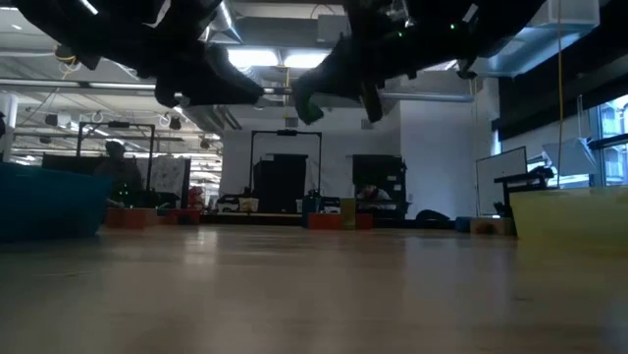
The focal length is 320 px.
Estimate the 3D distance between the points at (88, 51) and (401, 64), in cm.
37.5
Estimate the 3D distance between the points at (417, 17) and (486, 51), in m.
0.099
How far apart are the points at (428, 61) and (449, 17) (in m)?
0.053
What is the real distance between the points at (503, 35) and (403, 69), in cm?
11.7
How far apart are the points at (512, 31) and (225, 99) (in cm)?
34.5
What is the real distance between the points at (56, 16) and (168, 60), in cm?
17.2
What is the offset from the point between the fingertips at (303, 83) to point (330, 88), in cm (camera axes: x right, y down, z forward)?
3.5, 0.8, -0.7
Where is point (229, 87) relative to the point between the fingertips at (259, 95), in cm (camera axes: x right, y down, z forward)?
-3.0, -0.1, -3.8
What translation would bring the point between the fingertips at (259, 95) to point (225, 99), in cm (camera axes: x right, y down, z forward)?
-3.6, 1.3, -3.2
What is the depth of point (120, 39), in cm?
36.9
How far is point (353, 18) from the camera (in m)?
0.331
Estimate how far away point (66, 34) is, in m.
0.380
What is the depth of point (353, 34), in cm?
34.6
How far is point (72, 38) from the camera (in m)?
0.389
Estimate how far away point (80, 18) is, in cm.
38.0
